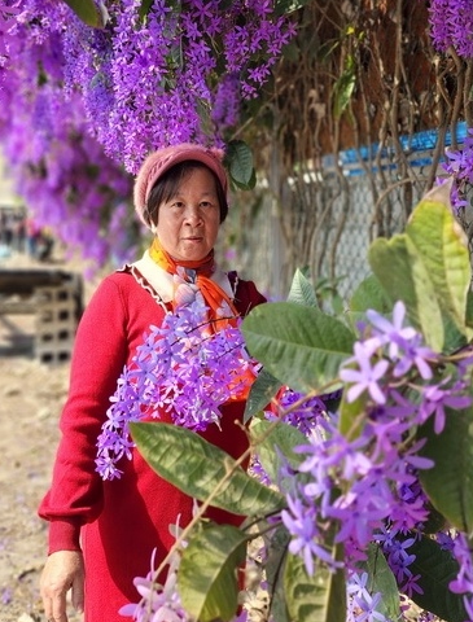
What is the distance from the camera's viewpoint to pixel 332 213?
3.17m

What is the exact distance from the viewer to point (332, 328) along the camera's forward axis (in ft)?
3.32

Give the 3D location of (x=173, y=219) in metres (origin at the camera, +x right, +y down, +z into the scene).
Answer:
(-0.13, -0.19, 1.73)

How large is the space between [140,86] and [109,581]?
40.2 inches

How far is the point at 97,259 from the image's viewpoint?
24.0ft

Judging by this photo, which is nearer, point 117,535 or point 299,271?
point 299,271

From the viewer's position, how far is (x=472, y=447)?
0.95 m

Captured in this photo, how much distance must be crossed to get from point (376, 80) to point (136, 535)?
4.90ft

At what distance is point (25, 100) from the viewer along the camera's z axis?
224 inches

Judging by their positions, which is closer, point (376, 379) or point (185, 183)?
point (376, 379)

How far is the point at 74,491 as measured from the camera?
162 centimetres

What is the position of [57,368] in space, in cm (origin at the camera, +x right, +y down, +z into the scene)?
(-159, 50, 751)

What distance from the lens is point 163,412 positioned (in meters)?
1.56

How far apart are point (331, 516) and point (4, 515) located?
10.5 feet

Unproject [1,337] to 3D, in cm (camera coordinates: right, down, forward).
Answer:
(-273, 30, 977)

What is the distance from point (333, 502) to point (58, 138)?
18.7ft

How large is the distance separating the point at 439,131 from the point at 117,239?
5103 millimetres

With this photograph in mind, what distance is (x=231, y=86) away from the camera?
204 centimetres

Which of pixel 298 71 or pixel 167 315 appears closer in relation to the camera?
pixel 167 315

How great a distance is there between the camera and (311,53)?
2534mm

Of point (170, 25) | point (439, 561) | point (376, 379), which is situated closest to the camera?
point (376, 379)

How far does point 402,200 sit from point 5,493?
2.69 m

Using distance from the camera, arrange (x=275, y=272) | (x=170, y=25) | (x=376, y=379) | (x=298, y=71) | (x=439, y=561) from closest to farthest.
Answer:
(x=376, y=379)
(x=439, y=561)
(x=170, y=25)
(x=298, y=71)
(x=275, y=272)
